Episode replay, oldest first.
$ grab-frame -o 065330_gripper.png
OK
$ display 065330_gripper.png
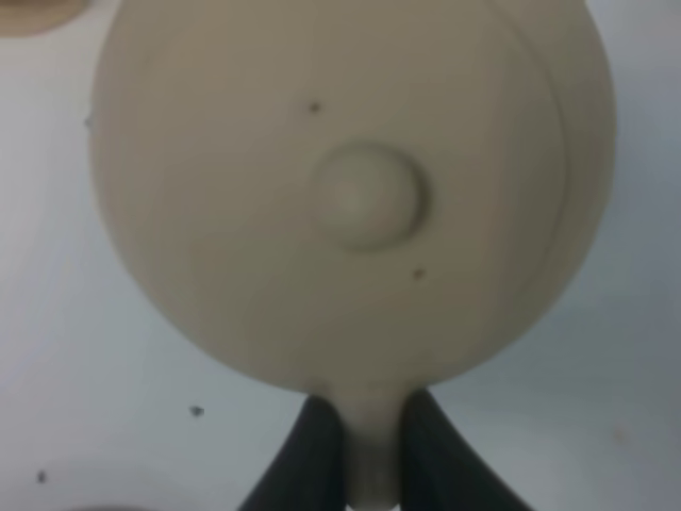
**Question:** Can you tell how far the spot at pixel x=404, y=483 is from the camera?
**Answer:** 10.5 cm

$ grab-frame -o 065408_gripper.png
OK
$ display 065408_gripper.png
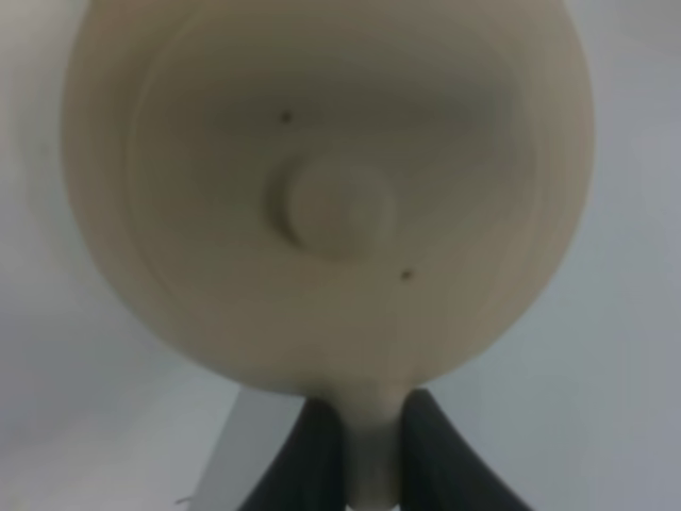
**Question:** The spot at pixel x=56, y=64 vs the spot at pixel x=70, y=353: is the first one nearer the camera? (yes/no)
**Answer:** Yes

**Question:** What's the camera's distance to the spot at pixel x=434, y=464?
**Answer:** 8.9 cm

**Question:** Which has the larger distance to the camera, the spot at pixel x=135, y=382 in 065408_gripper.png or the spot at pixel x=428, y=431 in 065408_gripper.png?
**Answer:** The spot at pixel x=135, y=382 in 065408_gripper.png

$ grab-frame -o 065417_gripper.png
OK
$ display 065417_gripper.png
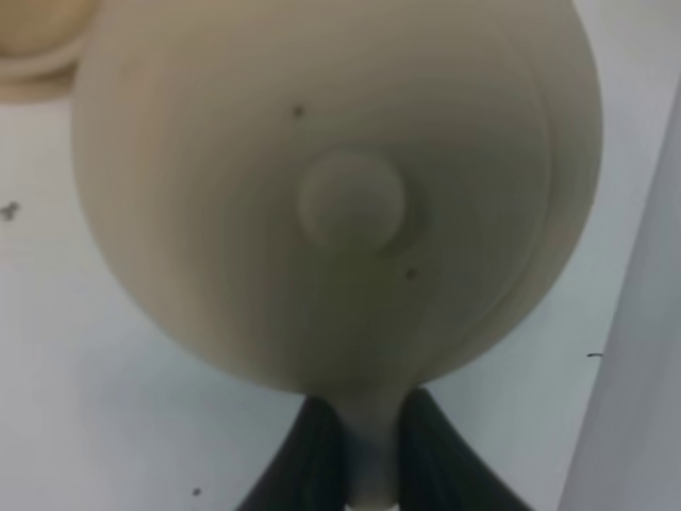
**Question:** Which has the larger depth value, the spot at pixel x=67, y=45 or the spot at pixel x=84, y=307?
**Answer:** The spot at pixel x=84, y=307

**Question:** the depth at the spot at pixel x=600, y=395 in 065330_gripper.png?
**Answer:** 26.0 cm

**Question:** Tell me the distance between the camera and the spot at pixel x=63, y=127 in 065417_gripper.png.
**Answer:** 20.4 cm

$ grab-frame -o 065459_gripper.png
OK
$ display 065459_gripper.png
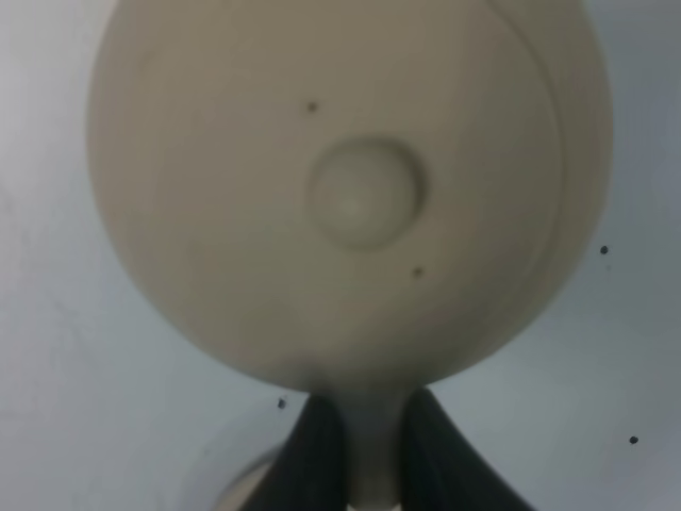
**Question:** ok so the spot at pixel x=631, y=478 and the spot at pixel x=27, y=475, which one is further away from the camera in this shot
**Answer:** The spot at pixel x=631, y=478

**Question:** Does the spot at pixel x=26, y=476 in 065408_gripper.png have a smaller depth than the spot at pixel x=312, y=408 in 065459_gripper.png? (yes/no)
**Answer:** No

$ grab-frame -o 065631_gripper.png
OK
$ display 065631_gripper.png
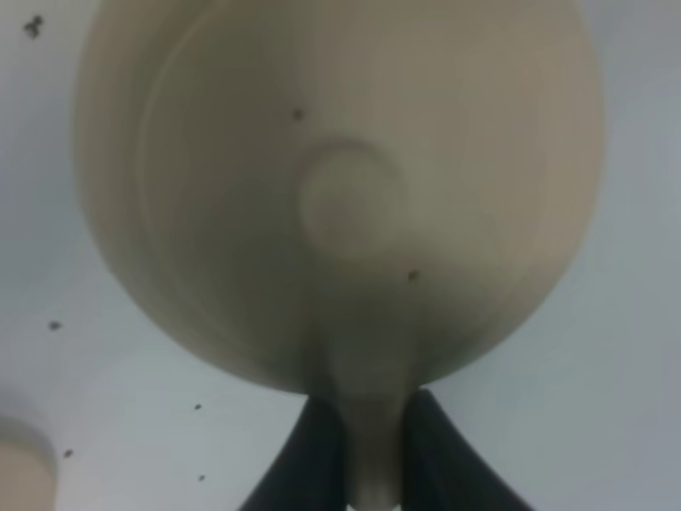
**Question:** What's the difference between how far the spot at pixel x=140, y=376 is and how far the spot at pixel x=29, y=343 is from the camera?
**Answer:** 4.7 cm

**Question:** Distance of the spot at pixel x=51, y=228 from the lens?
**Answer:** 22.0 cm

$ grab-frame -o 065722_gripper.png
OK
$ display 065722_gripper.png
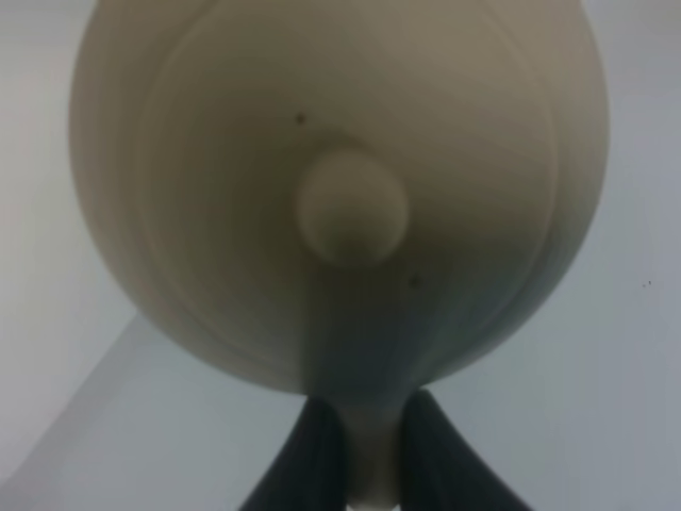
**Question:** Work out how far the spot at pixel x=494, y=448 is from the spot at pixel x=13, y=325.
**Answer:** 25.8 cm

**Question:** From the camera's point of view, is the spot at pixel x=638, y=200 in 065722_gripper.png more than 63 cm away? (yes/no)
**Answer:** No

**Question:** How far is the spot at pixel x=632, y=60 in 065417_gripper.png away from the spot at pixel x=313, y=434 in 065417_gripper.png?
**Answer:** 29.6 cm

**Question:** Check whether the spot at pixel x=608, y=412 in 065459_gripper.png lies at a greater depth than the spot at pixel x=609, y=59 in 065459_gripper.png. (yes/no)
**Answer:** Yes

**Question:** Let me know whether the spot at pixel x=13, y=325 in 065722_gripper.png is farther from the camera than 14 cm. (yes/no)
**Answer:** Yes

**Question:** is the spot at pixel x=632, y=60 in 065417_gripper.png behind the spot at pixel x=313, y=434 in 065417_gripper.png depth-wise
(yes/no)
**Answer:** Yes

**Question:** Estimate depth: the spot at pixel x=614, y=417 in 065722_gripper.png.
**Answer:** 32.3 cm

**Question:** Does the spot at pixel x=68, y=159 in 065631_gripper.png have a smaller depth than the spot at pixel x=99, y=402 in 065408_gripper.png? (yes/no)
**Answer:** Yes

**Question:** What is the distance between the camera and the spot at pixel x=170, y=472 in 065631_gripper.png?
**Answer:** 32.8 cm

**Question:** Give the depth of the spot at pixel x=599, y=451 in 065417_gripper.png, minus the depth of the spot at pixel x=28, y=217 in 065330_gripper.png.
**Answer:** 13.2 cm

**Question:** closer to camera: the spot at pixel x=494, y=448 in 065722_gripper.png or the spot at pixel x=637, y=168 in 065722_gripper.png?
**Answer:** The spot at pixel x=637, y=168 in 065722_gripper.png

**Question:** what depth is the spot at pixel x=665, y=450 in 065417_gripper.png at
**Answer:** 39.3 cm

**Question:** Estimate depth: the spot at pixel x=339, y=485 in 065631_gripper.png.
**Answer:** 10.0 cm

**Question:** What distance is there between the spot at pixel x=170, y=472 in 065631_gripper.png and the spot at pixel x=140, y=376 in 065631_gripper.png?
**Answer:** 7.1 cm

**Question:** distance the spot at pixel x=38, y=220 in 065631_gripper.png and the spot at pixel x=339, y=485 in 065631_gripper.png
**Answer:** 16.0 cm

